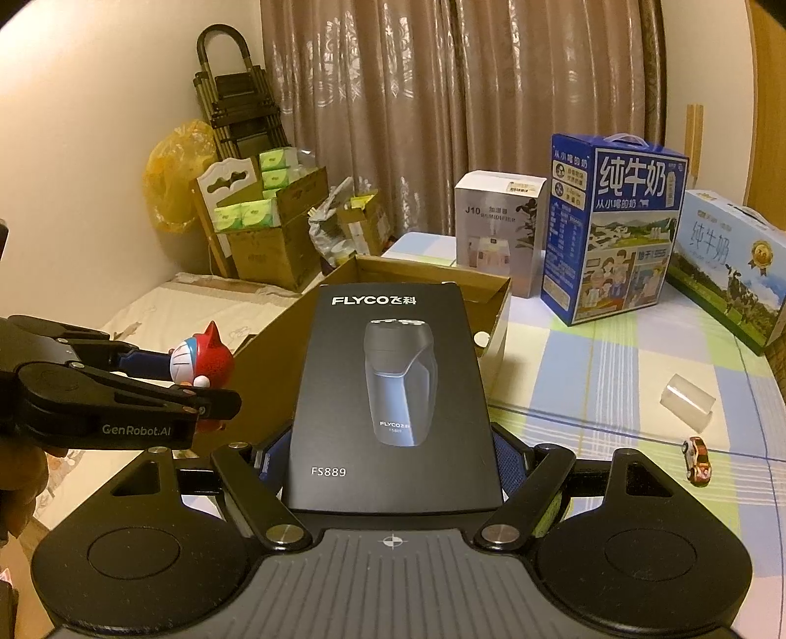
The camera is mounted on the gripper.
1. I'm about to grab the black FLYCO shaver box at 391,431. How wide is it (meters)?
about 0.068m
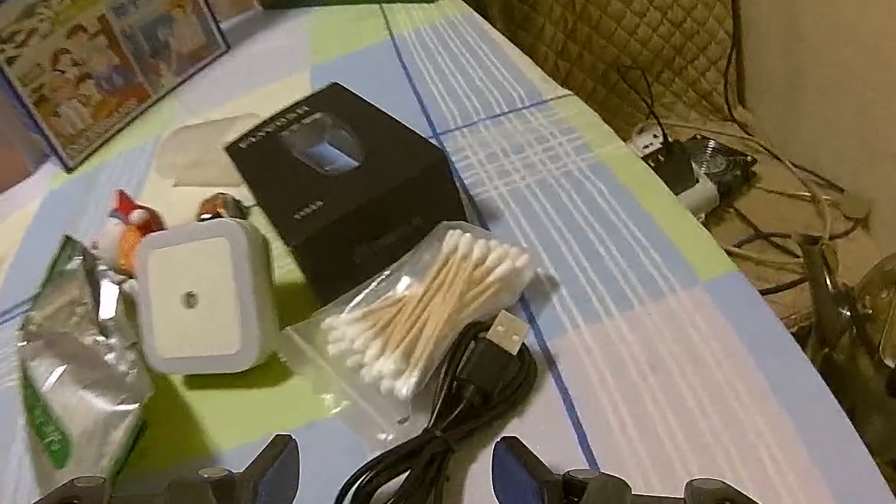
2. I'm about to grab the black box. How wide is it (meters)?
about 0.078m
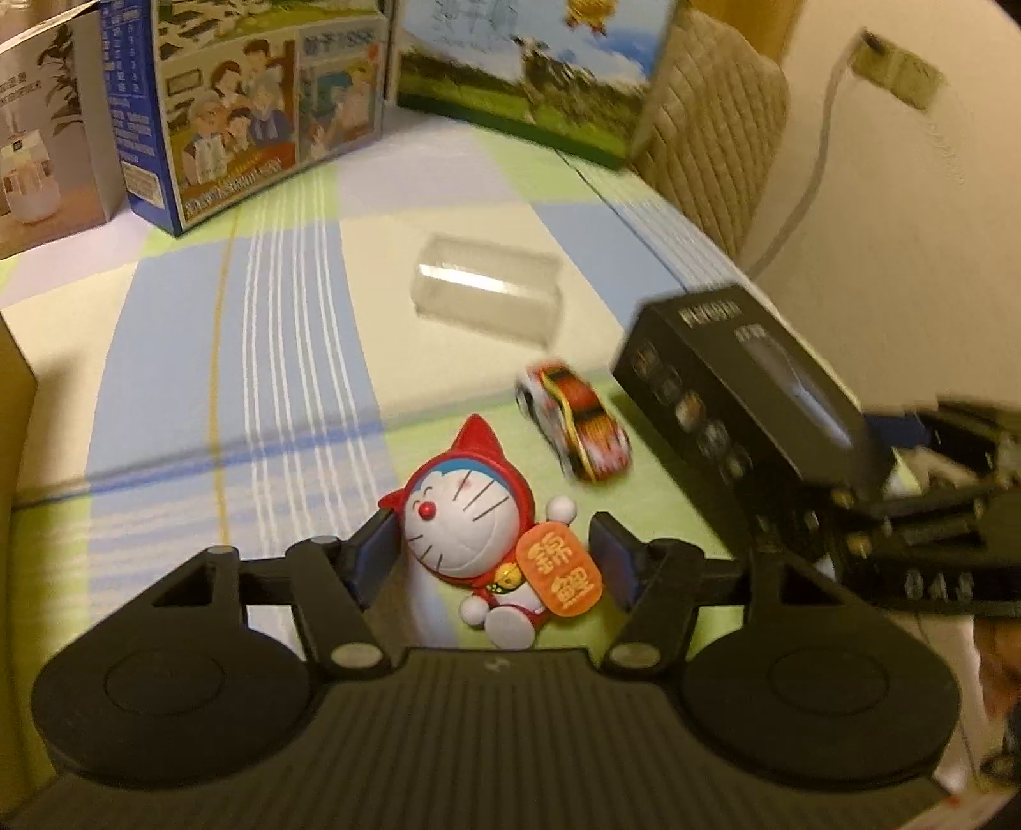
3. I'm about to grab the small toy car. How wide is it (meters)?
about 0.029m
